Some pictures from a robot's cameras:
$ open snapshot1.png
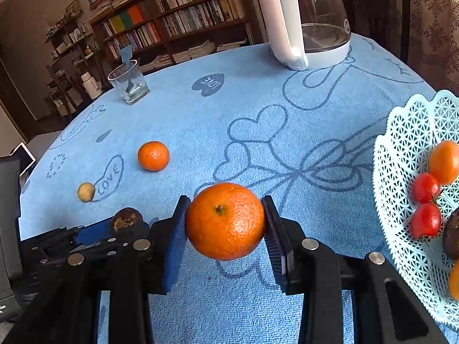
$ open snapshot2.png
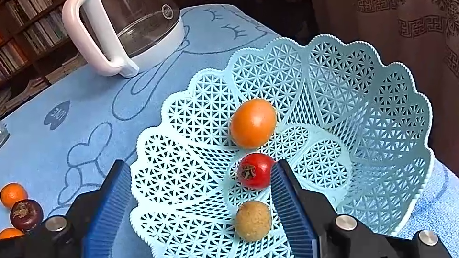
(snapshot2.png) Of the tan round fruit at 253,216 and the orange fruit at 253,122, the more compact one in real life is the tan round fruit.
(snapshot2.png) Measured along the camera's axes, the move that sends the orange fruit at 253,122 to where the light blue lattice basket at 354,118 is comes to 3.2 inches to the right, 0.1 inches up and 0.8 inches back.
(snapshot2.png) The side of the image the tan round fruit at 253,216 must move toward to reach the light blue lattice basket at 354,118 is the right.
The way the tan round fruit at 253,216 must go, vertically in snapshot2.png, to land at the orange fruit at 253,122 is up.
